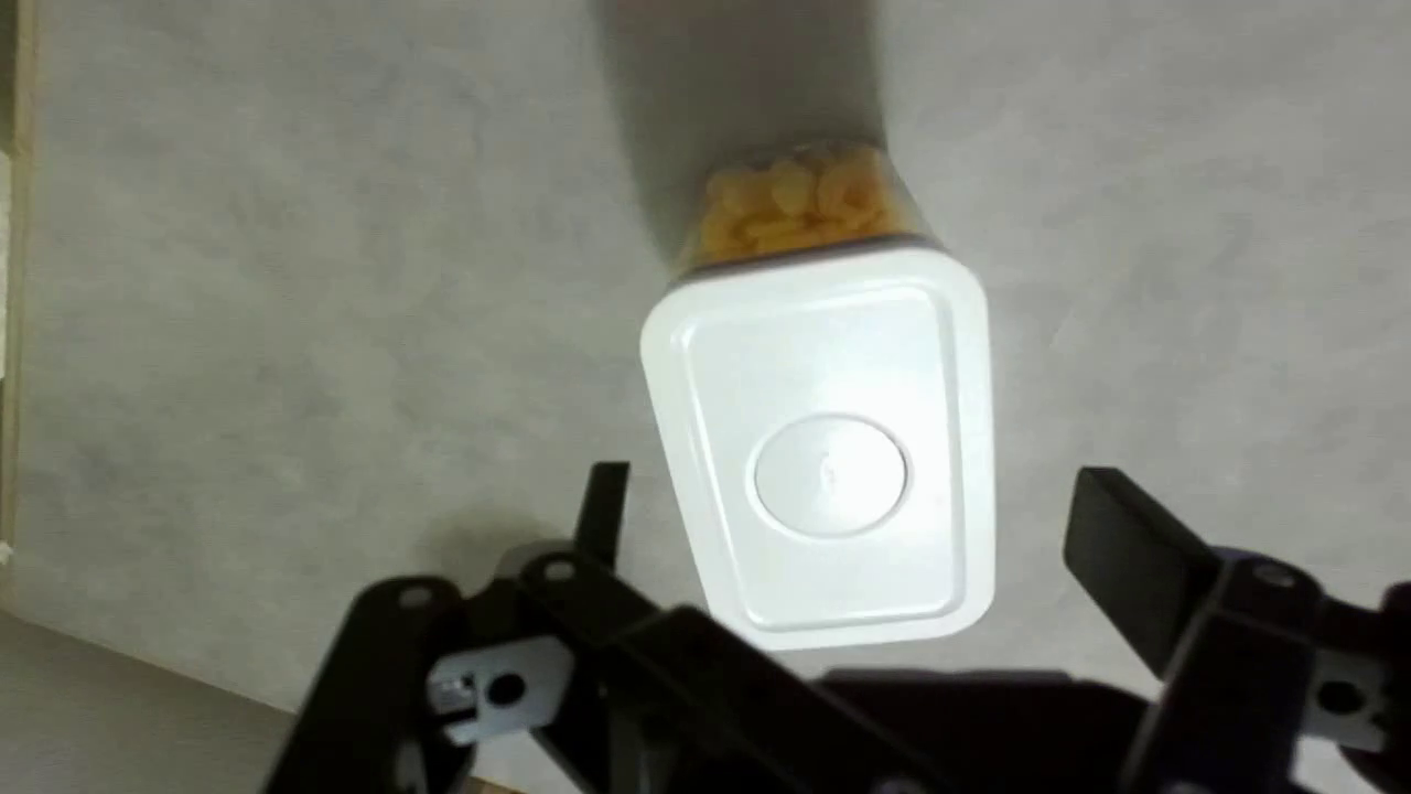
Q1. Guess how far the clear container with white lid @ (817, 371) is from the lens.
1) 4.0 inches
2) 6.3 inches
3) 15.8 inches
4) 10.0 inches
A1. 4

